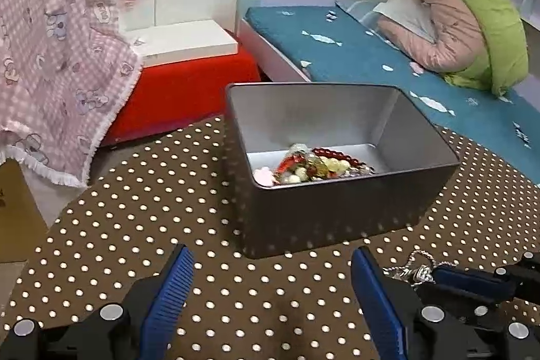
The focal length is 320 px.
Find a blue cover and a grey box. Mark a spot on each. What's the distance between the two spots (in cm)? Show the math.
Blue cover: pixel (344, 54), depth ≈ 110.3 cm
Grey box: pixel (373, 123), depth ≈ 26.6 cm
Gap across the image ≈ 43.3 cm
Depth gap = 110.3 - 26.6 = 83.7 cm
Distance = sqrt(gap across the image^2 + depth gap^2) = sqrt(43.3^2 + 83.7^2) = 94.2 cm
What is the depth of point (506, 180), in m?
0.287
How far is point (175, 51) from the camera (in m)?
1.041
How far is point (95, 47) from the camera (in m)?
0.860
